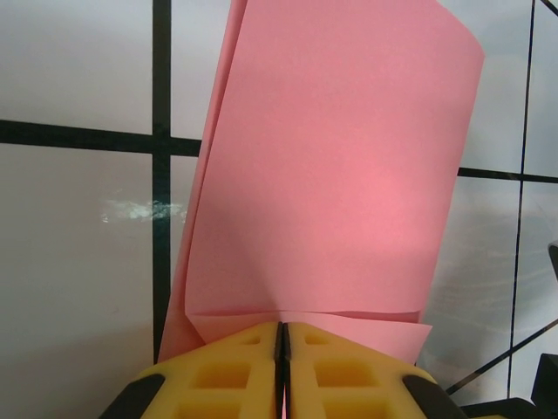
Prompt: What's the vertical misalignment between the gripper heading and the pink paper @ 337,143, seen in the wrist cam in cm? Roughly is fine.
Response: up: 4

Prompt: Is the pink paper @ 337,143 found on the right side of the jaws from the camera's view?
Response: Yep

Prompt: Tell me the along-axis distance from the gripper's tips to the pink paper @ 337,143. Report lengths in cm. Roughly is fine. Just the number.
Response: 3

